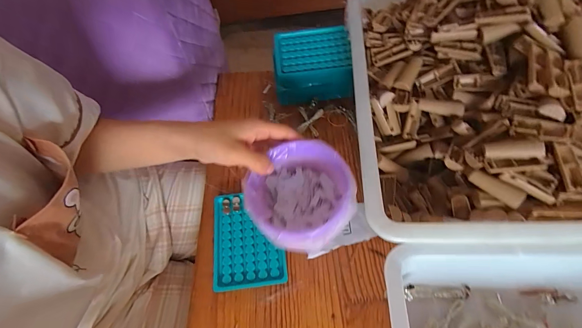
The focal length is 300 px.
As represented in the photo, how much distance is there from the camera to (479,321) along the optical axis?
1.139 feet

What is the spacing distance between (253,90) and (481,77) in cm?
35.7

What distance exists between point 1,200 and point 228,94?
38.8 cm

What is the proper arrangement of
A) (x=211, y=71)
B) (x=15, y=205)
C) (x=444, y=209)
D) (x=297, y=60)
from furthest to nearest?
(x=211, y=71)
(x=297, y=60)
(x=444, y=209)
(x=15, y=205)

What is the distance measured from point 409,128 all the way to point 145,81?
0.378 meters

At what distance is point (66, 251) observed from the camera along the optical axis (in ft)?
0.962

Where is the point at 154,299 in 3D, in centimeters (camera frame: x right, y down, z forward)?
(-19.4, 19.3, 42.9)

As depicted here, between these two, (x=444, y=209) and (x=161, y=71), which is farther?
(x=161, y=71)

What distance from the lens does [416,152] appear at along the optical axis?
1.243 ft

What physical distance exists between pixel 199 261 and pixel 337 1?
5.065ft

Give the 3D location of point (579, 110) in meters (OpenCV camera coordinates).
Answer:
(0.276, -0.051, 0.288)

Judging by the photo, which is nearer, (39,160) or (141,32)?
(39,160)

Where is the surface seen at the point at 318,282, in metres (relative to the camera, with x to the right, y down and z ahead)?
(0.036, 0.154, 0.391)

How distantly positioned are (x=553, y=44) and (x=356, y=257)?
321 mm

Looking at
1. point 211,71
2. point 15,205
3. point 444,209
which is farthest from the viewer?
point 211,71

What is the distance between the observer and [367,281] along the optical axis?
0.389m

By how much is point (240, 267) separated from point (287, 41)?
0.356 meters

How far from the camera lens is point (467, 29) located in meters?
0.350

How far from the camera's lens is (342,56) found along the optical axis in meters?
0.475

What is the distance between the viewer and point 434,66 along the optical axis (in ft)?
1.249

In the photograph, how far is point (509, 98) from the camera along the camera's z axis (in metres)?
0.320

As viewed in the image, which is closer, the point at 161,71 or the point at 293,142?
the point at 293,142

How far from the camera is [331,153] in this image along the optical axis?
32.3 centimetres
